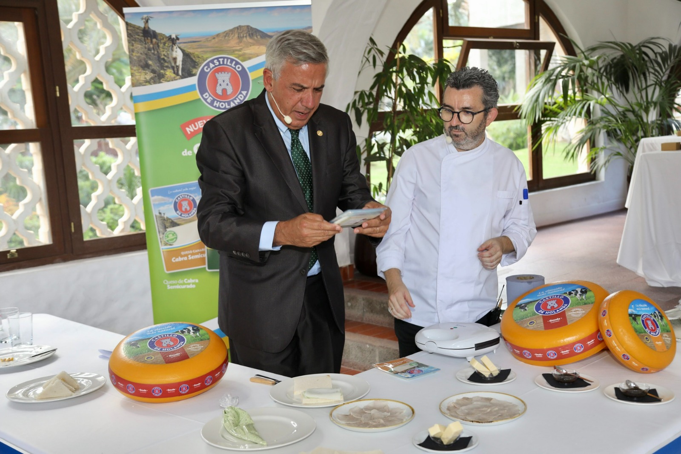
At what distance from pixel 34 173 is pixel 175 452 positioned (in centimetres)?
341

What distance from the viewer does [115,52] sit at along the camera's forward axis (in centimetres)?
448

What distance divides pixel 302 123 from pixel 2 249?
285 cm

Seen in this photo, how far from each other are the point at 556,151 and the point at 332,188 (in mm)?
7184

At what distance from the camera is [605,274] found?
5.50 metres

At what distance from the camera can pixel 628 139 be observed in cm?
827

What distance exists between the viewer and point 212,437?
4.44ft

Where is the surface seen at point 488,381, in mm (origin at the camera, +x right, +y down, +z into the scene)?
(371, 386, 1626)

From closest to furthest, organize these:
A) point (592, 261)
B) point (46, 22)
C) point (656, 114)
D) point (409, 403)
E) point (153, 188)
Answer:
point (409, 403) < point (153, 188) < point (46, 22) < point (592, 261) < point (656, 114)

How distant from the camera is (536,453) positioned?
4.04ft

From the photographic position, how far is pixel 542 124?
8.29m

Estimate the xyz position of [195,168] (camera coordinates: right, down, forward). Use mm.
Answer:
(-765, -310, 3420)

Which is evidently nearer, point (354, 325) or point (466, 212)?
point (466, 212)

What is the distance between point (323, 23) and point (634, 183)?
2854 millimetres

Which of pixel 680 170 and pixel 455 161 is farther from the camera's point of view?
pixel 680 170

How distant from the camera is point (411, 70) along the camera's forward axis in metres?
5.06

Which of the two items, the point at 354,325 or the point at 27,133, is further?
the point at 354,325

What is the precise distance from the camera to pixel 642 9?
9227 millimetres

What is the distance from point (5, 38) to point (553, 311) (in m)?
3.73

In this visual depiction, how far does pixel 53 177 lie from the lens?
167 inches

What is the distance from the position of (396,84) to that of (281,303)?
3405 mm

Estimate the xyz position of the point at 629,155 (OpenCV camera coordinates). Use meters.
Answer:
(4.01, -0.99, 9.03)

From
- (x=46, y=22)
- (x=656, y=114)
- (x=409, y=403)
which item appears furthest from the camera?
(x=656, y=114)
